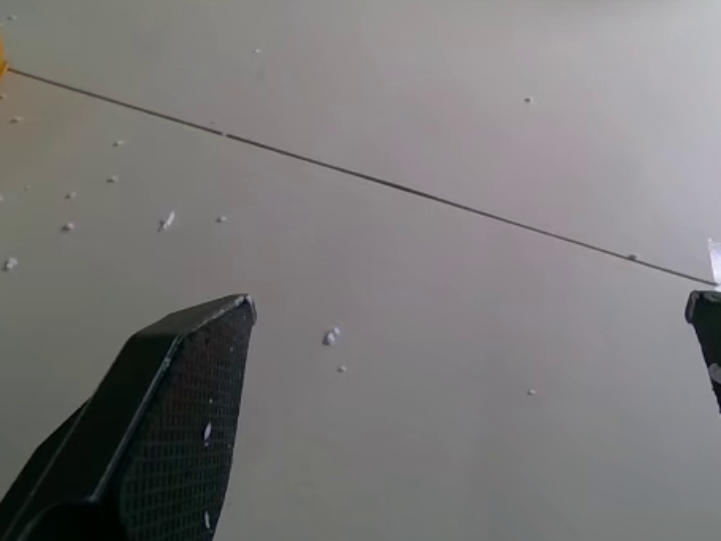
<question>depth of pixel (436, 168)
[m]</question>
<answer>0.268</answer>
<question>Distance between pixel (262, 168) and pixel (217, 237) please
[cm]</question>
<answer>3.9</answer>
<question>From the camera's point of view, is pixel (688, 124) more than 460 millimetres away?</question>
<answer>no</answer>
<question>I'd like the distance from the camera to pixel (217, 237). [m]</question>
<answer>0.234</answer>
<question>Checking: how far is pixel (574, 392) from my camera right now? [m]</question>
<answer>0.204</answer>
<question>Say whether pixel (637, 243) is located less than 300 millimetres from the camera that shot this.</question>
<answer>yes</answer>
